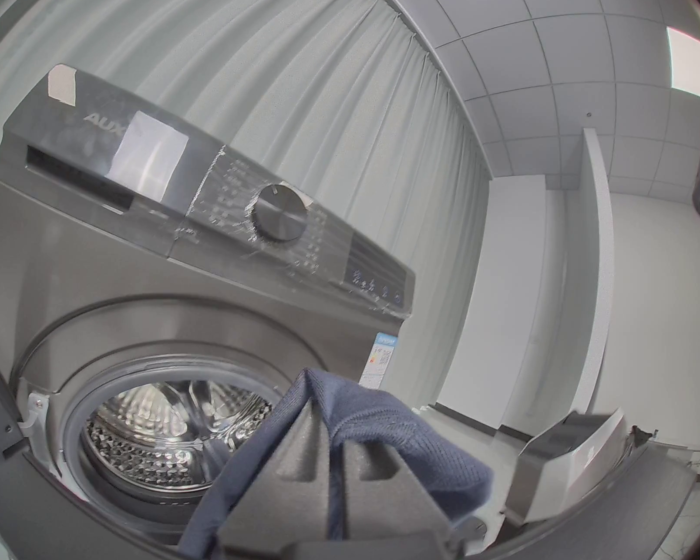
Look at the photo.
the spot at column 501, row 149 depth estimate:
7.2 feet
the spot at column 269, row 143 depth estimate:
2.4 feet
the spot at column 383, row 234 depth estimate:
3.9 feet
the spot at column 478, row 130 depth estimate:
6.8 feet
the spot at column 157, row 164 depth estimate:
0.4 feet
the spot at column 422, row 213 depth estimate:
4.7 feet
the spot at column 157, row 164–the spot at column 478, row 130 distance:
9.8 feet
